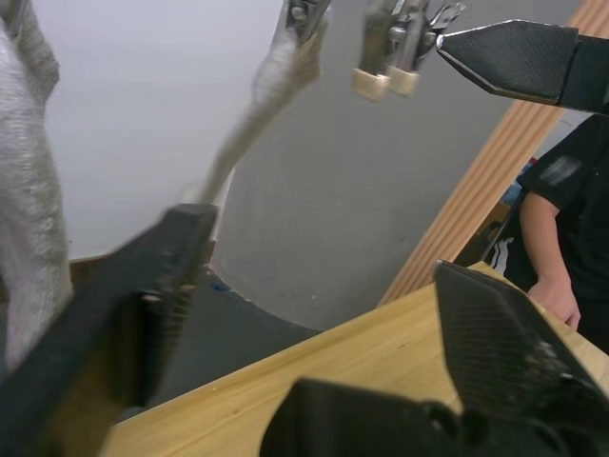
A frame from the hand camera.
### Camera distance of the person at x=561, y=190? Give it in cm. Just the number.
81.5

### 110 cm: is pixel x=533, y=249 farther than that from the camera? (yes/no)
no

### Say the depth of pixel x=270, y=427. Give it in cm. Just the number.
5.7

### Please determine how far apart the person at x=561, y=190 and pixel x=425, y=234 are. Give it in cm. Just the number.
44.0

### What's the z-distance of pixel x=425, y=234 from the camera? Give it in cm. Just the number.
60.3

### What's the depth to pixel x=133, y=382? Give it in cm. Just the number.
7.1

